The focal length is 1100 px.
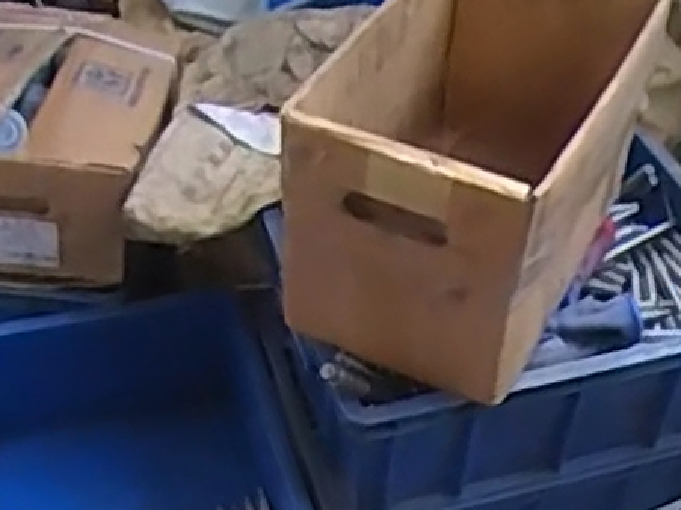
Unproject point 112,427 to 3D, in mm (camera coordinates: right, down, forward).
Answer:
(-230, 175, 1102)

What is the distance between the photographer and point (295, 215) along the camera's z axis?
802 mm

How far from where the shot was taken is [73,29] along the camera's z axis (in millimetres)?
1258

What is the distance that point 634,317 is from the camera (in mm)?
892

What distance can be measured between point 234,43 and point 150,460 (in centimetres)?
46.1

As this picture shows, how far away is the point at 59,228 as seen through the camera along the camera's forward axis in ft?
3.45

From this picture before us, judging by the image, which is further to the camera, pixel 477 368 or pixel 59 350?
pixel 59 350

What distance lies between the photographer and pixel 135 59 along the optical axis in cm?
122.9

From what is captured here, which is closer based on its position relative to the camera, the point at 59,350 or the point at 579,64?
the point at 579,64

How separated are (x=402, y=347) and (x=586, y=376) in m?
0.15

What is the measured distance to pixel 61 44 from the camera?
1211mm

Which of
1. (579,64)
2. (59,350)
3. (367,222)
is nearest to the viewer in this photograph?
(367,222)

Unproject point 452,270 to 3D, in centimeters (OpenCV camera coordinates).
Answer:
(7.6, 1.1, 75.2)

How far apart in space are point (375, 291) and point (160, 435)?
401mm

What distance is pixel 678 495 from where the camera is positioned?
1.00 meters

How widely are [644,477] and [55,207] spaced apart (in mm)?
595

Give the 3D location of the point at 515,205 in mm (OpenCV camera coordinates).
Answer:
(111, -30, 699)

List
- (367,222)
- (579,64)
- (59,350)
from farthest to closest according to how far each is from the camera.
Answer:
(59,350), (579,64), (367,222)

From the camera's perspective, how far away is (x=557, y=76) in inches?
37.83

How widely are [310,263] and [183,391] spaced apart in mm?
331

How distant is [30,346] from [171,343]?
0.14 m

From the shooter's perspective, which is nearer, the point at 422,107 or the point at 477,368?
the point at 477,368

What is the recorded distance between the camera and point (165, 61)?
4.051 ft
